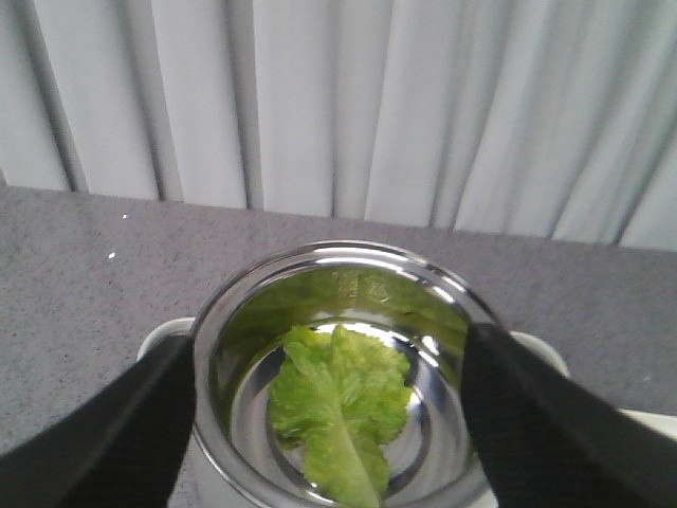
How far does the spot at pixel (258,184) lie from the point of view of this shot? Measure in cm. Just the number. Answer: 70.5
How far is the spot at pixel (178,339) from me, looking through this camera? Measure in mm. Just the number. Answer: 108
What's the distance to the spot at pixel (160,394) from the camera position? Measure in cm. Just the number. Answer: 9.3
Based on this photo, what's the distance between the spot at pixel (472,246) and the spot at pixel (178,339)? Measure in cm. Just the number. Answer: 60.7
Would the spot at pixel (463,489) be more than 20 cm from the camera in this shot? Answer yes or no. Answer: Yes.
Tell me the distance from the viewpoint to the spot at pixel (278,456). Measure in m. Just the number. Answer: 0.382
